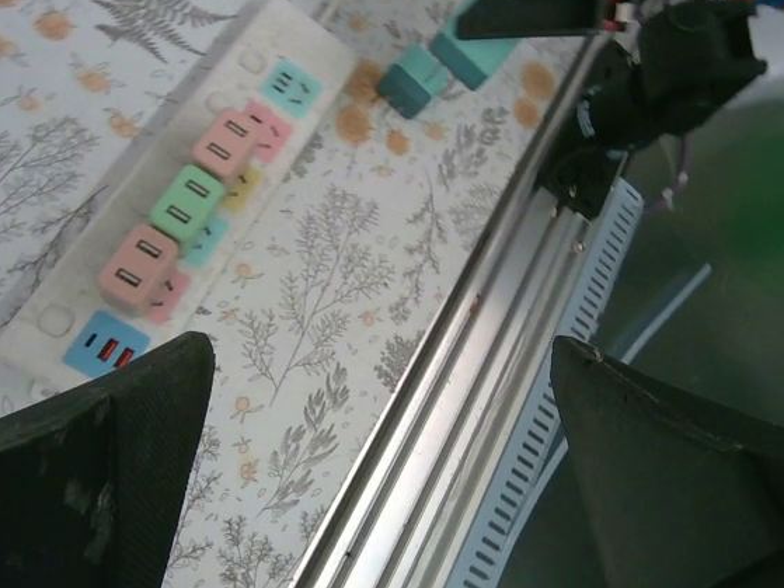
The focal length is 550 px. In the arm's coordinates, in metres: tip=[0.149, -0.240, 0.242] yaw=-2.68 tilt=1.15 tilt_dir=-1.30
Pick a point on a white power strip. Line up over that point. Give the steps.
White power strip: at (285, 70)
Spot straight below the gripper: (246, 384)
Offset right in the image ≈ 0.009 m
Offset up in the image ≈ 0.213 m
Image right, in the arm's axes = (cos(yaw), sin(yaw)) = (cos(-2.68), sin(-2.68)) = (-0.895, -0.445)
Image up, in the arm's axes = (-sin(yaw), cos(yaw)) = (0.445, -0.895)
Move = offset right · image right + offset up · image up = 0.009 · (-0.895, -0.445) + 0.213 · (0.445, -0.895) = (0.087, -0.195) m
Target = tip + move = (0.149, -0.240) + (0.087, -0.195) = (0.236, -0.435) m
Length of the move = √(0.087² + (-0.195)²) = 0.214 m
Lined up already (within 0.02 m)? 0.214 ≥ 0.02, so no
